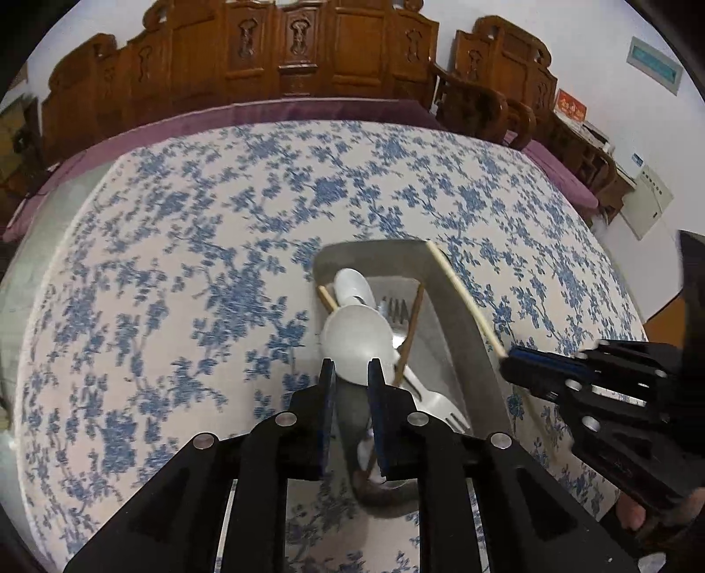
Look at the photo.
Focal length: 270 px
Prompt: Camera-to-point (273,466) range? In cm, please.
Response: Point (273,466) sits about 5.7 centimetres away.

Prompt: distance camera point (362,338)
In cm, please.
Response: Around 19.5 centimetres.

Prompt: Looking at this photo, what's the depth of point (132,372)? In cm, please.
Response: It's roughly 18.8 centimetres from the lens.

